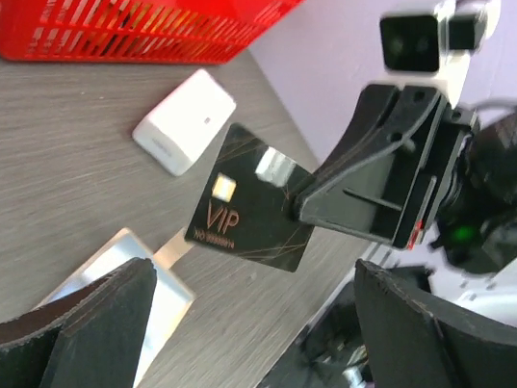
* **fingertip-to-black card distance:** 35 millimetres
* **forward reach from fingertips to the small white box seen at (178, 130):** 280 millimetres
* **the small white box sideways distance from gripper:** 90 millimetres left
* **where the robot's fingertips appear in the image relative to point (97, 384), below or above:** above
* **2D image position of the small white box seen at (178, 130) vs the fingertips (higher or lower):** higher
